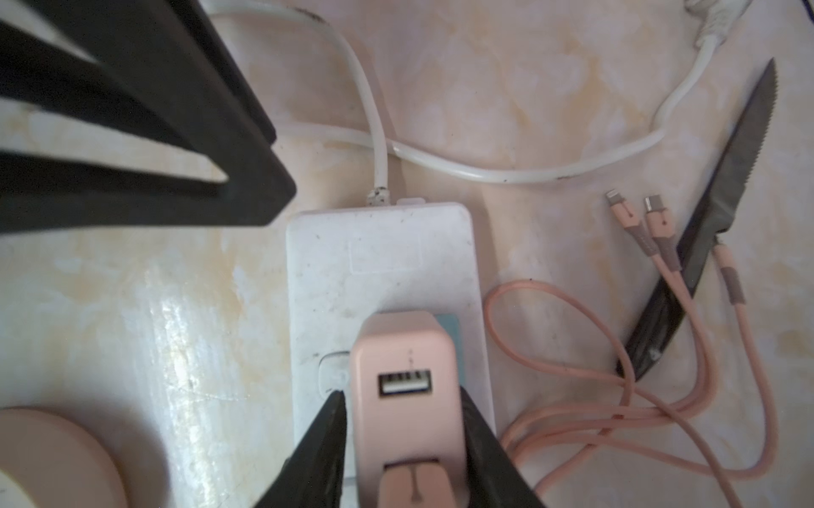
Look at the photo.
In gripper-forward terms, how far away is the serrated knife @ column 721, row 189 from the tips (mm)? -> 100 millimetres along the approach axis.
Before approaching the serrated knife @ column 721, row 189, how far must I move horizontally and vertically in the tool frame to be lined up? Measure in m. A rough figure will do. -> You'd move 0.19 metres to the right and 0.04 metres up.
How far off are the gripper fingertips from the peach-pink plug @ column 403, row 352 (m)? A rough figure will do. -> 0.03 metres away.
